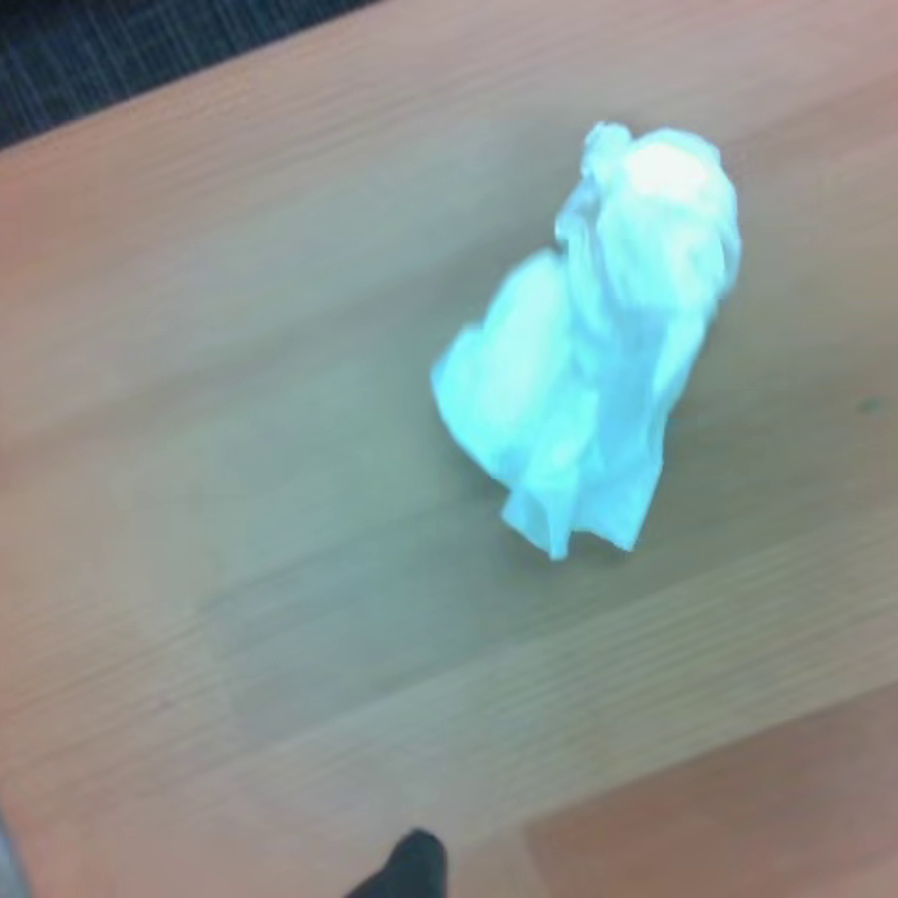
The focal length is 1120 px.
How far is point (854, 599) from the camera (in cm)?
27.8
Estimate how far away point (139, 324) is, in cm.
28.1
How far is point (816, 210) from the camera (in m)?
0.279
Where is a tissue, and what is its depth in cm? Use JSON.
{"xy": [593, 337], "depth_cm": 25.3}
